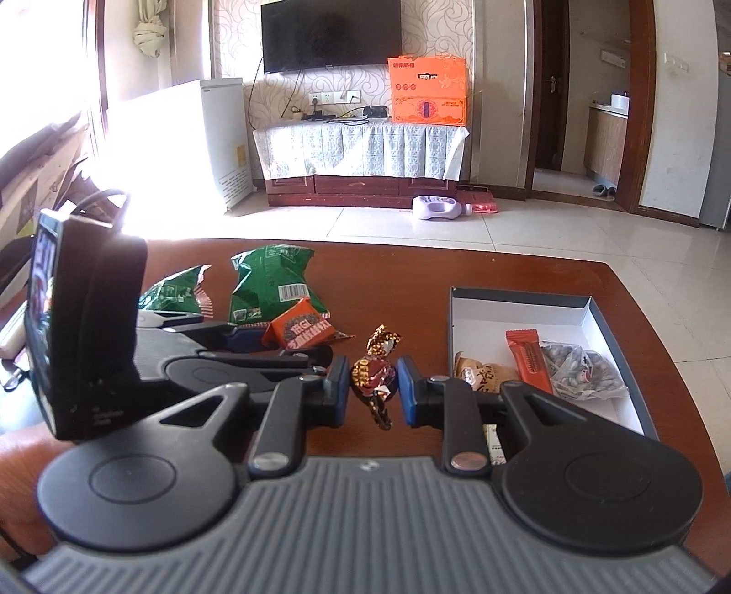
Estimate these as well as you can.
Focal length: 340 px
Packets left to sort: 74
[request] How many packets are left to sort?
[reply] 74 packets
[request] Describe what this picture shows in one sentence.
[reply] A black gripper is held over a brown table with colourful packets and a white tray on it, in a room with a television on the far wall.
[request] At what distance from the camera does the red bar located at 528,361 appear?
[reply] 26.5 cm.
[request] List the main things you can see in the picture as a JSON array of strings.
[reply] ["brown table", "white tray with packets", "green packets", "orange packet", "black gripper", "television", "orange box", "white tablecloth", "light purple bottle"]
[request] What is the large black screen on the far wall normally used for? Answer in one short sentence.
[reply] It is normally used for watching programmes and videos.
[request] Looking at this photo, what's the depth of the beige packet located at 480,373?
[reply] 24.0 cm.
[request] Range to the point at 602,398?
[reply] 22.8 cm.
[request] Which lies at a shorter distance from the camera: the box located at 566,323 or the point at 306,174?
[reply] The box located at 566,323.
